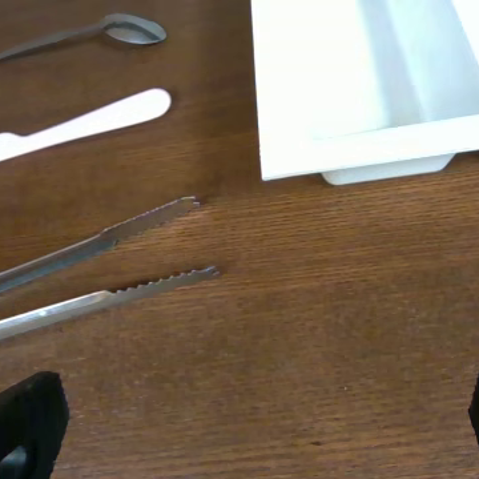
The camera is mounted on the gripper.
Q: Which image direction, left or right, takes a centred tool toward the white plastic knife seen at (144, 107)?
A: left
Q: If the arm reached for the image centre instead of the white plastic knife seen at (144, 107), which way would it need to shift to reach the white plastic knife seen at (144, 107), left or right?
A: left
